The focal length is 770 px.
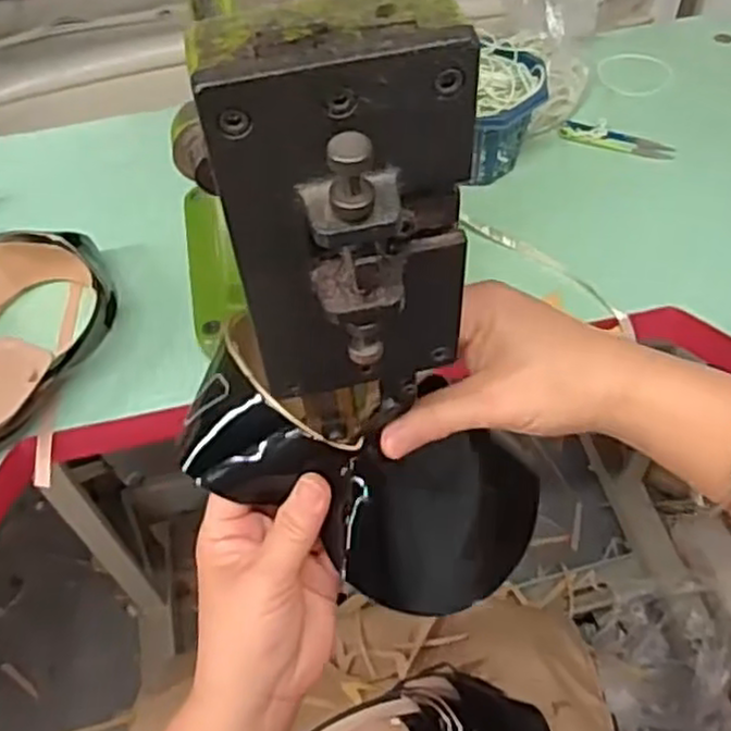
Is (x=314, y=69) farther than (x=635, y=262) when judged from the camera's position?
No

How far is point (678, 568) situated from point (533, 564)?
20.7cm

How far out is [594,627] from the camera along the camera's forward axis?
1146 millimetres

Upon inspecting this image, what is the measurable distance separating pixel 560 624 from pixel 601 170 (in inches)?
16.15

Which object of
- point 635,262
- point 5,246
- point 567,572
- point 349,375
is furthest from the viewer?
point 567,572

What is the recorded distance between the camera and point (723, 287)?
0.627m

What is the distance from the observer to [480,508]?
0.388 metres

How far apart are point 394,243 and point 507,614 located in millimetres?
523

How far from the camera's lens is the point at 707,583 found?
3.577ft

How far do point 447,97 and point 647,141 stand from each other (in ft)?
1.847

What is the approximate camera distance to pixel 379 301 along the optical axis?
0.245 m

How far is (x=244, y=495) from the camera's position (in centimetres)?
38.3

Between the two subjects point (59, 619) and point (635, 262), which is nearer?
point (635, 262)

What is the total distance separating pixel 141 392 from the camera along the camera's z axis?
0.593 m

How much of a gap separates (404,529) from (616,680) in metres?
0.810

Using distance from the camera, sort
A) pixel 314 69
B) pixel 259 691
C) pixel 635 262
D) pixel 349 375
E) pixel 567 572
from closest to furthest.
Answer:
pixel 314 69
pixel 349 375
pixel 259 691
pixel 635 262
pixel 567 572

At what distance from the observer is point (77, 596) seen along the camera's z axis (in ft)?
3.882

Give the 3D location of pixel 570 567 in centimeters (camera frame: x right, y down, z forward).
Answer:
(31.6, 30.9, 121.5)

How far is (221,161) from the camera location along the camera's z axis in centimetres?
21.0

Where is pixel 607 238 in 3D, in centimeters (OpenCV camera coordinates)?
(21.4, -11.3, 68.3)

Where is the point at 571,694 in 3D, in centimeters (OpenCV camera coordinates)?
(16.2, 25.7, 62.5)

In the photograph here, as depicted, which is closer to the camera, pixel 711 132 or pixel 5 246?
pixel 5 246

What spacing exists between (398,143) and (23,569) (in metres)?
1.198
